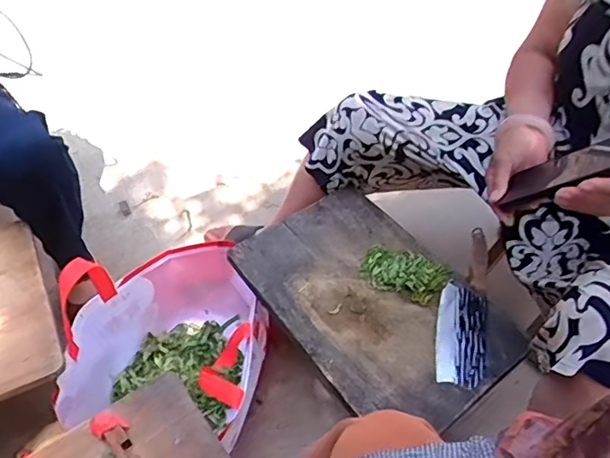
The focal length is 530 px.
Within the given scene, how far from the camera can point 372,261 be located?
91.2 centimetres

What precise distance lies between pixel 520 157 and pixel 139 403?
66.7cm

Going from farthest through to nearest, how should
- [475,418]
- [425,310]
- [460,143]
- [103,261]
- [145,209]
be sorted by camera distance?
[145,209] → [103,261] → [475,418] → [460,143] → [425,310]

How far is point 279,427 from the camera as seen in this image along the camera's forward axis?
101.2 centimetres

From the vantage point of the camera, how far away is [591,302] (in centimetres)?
60.3

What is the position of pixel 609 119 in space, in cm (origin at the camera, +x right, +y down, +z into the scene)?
(41.1, -14.8, 71.1)

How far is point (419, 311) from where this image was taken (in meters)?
0.852

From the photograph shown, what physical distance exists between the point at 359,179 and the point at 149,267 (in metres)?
0.444

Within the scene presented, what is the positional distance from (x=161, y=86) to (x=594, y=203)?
1.648 metres

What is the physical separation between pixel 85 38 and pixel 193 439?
1.916m

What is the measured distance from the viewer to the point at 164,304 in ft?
3.969

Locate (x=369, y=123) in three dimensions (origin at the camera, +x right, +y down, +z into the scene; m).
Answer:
(0.114, -0.186, 0.931)

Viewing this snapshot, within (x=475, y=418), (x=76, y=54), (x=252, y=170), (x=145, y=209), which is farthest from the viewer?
(x=76, y=54)

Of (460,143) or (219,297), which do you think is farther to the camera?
(219,297)

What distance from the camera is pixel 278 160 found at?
5.602ft

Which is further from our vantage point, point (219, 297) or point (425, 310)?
point (219, 297)

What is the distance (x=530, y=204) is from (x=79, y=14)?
1.938 meters

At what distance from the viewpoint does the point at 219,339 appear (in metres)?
1.135

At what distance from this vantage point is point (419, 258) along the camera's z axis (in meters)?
0.901

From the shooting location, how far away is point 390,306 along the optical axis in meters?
0.859

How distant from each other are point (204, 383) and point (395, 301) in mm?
338

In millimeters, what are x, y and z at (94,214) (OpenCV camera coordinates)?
(-557, -37, 1394)

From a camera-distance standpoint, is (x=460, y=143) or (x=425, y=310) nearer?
(x=425, y=310)
